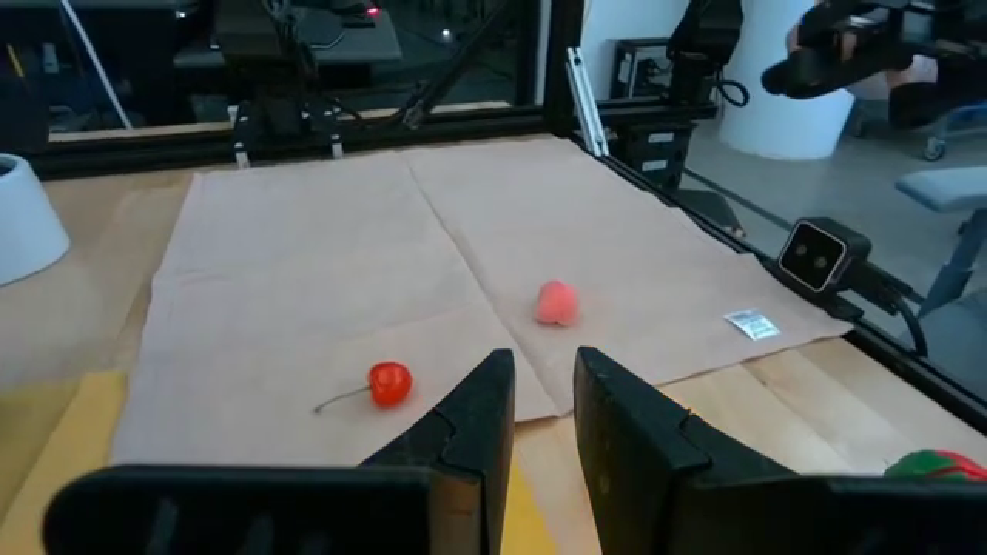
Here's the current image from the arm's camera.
Identify whether the yellow cloth at pixel column 59, row 415 is left or right of the gripper in the image. -> left
how far away is the yellow cloth at pixel column 59, row 415 from the camera in this shot
[centimetres] Roughly is fine. Number only. -> 27
